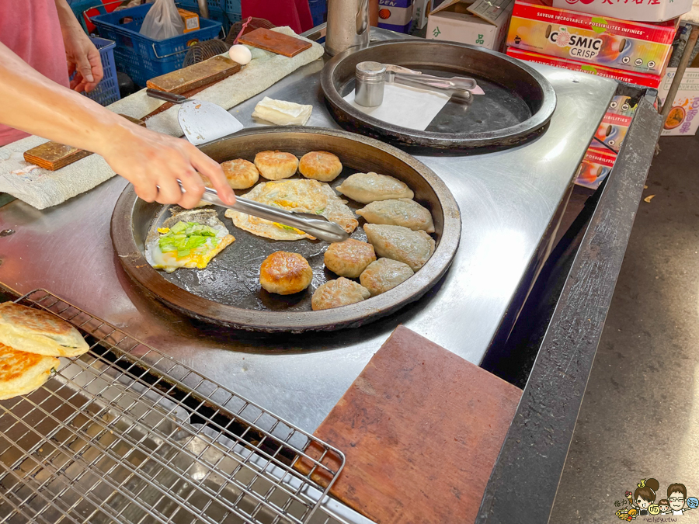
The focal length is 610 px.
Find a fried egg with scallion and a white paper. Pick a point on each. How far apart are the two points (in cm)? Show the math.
Fried egg with scallion: at (297, 203), depth ≈ 99.1 cm
White paper: at (405, 106), depth ≈ 122.6 cm
Offset in the image plane ≈ 29.4 cm
Depth offset = 122.6 - 99.1 = 23.5 cm
Total distance = sqrt(offset in the image plane^2 + depth offset^2) = sqrt(29.4^2 + 23.5^2) = 37.6 cm
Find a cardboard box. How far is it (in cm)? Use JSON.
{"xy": [588, 67], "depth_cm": 159.3}
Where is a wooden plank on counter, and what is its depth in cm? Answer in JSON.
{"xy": [60, 152], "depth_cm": 93.7}
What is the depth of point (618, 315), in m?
1.554
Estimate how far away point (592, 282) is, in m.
0.716
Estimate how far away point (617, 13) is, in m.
1.474
